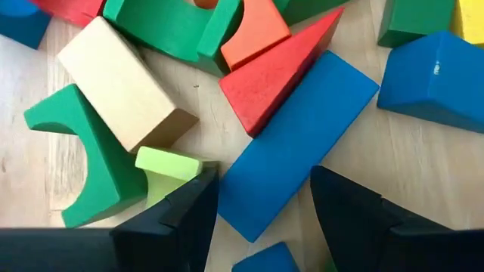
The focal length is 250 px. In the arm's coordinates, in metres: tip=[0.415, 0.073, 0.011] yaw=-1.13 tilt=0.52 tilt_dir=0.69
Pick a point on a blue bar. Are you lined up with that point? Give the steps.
Blue bar: at (291, 151)
Where the gripper would land: (266, 181)
Gap right in the picture ≈ 0.011 m
Gap up in the picture ≈ 0.014 m
Picture right, in the arm's axes = (cos(yaw), sin(yaw)) = (cos(-1.13), sin(-1.13)) = (0.427, -0.904)
Picture up, in the arm's axes = (-sin(yaw), cos(yaw)) = (0.904, 0.427)
Move = gap right × picture right + gap up × picture up = 0.011 × (0.427, -0.904) + 0.014 × (0.904, 0.427) = (0.017, -0.004) m
Goal = tip + move = (0.415, 0.073) + (0.017, -0.004) = (0.432, 0.069) m
Length of the move = √(0.017² + (-0.004)²) = 0.017 m
Lined up (within 0.02 m)? 0.017 < 0.02, so yes
